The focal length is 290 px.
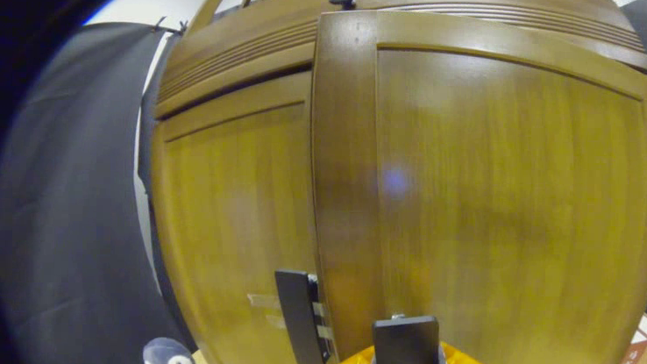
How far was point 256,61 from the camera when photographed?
24.9cm

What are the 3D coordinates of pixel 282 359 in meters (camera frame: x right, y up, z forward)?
(-0.066, -0.233, 0.279)

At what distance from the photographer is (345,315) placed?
15.0cm

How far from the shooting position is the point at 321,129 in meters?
0.152

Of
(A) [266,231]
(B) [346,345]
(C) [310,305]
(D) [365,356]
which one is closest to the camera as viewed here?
(D) [365,356]

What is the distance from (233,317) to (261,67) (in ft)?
1.007

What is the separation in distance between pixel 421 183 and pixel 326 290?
9.2 centimetres

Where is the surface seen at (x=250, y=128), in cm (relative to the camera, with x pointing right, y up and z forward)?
(-7.1, 5.9, 25.9)

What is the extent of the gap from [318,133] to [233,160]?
14.4cm

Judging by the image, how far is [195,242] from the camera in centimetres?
30.2

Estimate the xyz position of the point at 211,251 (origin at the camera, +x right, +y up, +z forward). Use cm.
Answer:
(-13.0, -7.8, 29.2)

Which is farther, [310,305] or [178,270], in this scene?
[178,270]

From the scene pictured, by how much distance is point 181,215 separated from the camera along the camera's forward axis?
30.7cm

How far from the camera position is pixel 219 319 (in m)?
0.309

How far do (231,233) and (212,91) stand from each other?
0.557 feet

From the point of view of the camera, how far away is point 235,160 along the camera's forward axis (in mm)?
267

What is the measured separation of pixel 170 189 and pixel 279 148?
0.168 m

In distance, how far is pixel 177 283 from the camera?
1.071ft

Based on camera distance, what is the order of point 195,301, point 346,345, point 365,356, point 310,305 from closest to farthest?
point 365,356 < point 346,345 < point 310,305 < point 195,301

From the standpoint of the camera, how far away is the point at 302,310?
0.222 meters

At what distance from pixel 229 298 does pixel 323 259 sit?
0.210 m

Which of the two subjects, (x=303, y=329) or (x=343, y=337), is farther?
(x=303, y=329)
